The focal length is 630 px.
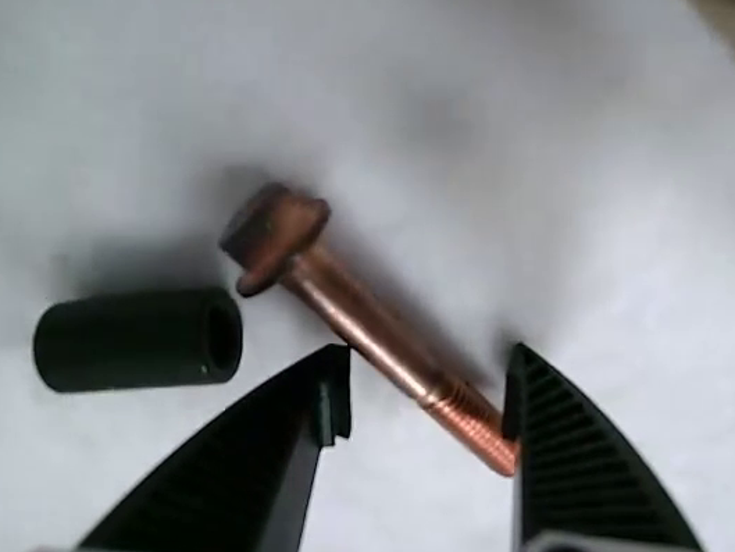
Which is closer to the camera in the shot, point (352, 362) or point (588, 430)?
point (588, 430)

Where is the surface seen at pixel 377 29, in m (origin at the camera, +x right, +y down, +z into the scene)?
(0.001, -0.037, 0.094)

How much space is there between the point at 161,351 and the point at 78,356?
1.7 cm

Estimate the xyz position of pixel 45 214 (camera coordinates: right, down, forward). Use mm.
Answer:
(-60, -11, 119)

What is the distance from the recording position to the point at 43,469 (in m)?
0.154

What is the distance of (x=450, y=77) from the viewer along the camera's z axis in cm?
9.5

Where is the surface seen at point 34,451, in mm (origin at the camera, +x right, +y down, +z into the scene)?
(-79, 42, 152)

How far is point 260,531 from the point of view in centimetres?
8.4

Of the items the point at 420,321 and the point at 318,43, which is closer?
the point at 318,43

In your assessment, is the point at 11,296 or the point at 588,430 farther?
the point at 11,296

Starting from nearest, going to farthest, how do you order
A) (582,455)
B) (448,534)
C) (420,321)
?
(582,455) → (420,321) → (448,534)

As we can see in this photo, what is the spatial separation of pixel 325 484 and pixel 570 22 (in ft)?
0.345

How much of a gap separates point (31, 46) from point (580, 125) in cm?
8.9

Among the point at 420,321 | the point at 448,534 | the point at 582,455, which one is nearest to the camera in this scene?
the point at 582,455

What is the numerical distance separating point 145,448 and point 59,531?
4.4 centimetres

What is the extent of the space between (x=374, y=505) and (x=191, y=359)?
0.059m

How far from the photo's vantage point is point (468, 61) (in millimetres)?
94

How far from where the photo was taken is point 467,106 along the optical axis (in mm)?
97

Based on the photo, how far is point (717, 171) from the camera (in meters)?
0.096

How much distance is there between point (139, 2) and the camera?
9.8 cm

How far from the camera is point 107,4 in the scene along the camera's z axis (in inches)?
3.89

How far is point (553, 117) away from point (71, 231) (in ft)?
0.293

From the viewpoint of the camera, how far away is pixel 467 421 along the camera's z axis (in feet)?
0.392
